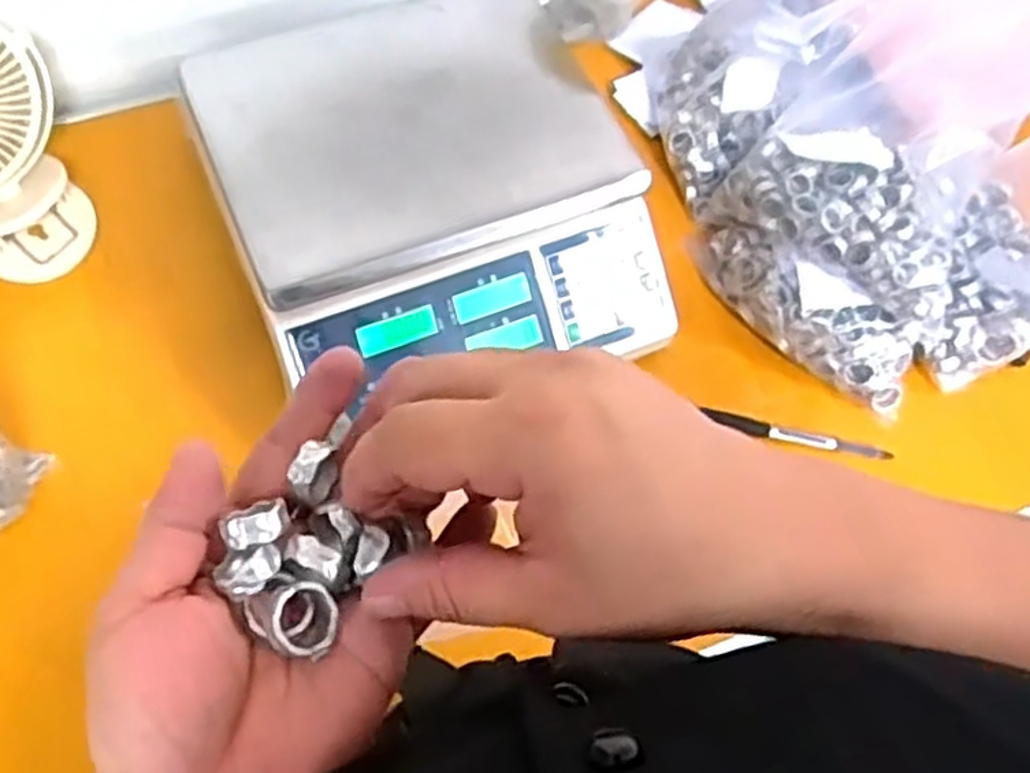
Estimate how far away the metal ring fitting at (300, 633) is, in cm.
24.2
